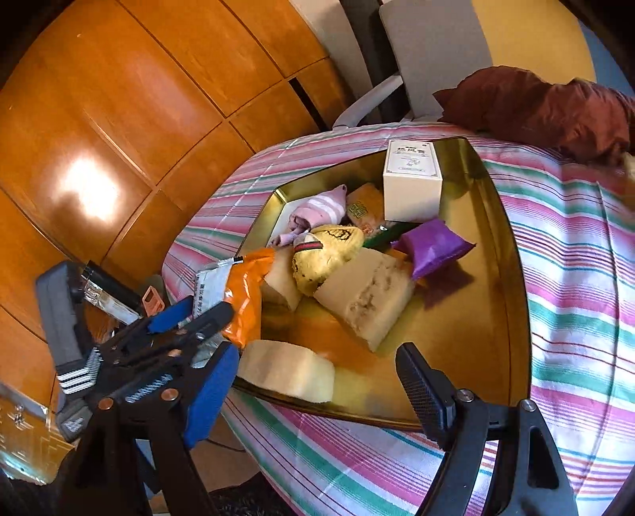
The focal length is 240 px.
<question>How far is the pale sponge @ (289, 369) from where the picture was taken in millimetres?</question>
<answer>152 millimetres</answer>
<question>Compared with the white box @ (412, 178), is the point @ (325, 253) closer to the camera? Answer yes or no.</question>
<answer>no</answer>
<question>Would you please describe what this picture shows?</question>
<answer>A metallic tray holding assorted small items sits on a cloth-covered table, with black gripper parts in the foreground and wooden panelling and a chair behind.</answer>
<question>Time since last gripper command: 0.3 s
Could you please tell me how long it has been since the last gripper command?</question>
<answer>0.3 s</answer>
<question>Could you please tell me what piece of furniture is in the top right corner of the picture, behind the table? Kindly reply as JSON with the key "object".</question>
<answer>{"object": "chair"}</answer>
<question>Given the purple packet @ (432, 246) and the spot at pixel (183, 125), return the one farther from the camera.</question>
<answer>the spot at pixel (183, 125)</answer>
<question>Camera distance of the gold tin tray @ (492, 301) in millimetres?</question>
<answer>153 millimetres</answer>
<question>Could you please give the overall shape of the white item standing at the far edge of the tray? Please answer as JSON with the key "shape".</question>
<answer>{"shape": "rectangular box"}</answer>
